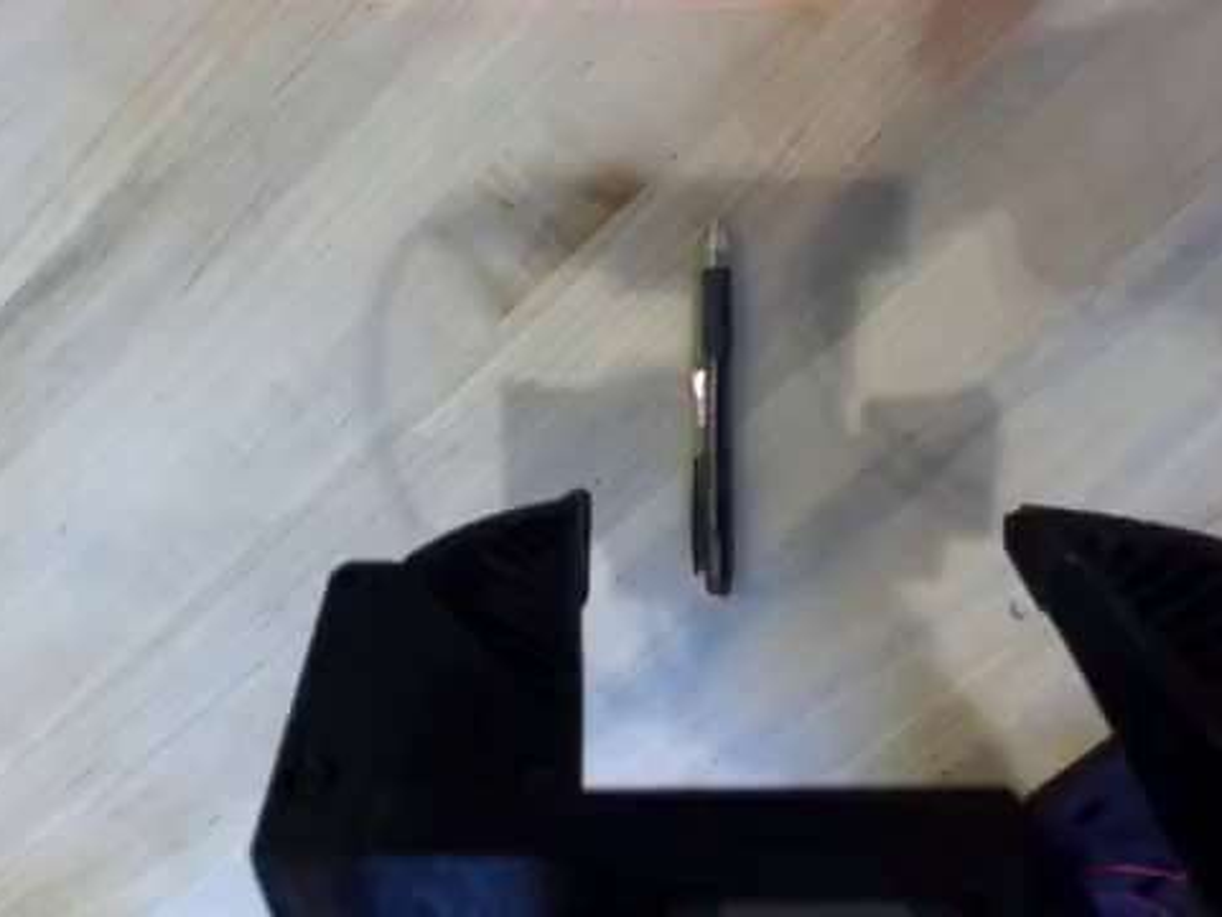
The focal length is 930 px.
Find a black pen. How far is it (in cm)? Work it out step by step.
Pixel: (711, 368)
Edges: (711, 225), (711, 592)
Size in pixels = 592 - 225 = 367 px
Real size ≈ 14.2 cm
Depth = focal length * real size / size in pixels = 930 * 14.2 / 367 = 36.0 cm
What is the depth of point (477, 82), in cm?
35.0
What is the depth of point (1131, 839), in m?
0.375
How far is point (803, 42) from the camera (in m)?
0.340
